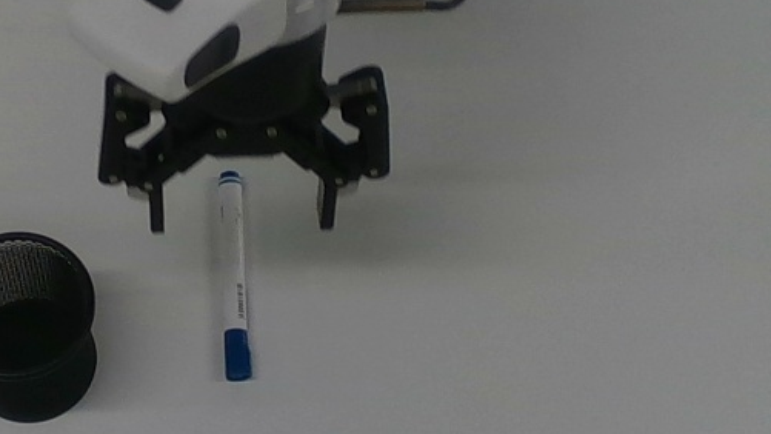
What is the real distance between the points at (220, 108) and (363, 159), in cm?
10.1
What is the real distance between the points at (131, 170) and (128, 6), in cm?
15.3
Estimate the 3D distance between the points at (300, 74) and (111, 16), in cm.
10.3
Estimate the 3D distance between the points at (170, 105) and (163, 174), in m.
0.049
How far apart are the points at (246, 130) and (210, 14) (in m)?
0.127
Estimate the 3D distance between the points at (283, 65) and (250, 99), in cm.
2.5
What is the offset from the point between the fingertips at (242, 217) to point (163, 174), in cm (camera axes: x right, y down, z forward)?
-4.2, -2.3, -4.8
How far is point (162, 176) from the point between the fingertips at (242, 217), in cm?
6.8
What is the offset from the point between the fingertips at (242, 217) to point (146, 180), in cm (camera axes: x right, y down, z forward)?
-5.1, -1.9, -4.6
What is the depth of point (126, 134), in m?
0.688
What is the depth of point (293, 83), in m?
0.635
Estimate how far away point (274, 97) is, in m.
0.637
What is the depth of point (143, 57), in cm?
56.7
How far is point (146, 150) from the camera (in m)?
0.728
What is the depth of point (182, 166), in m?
0.702
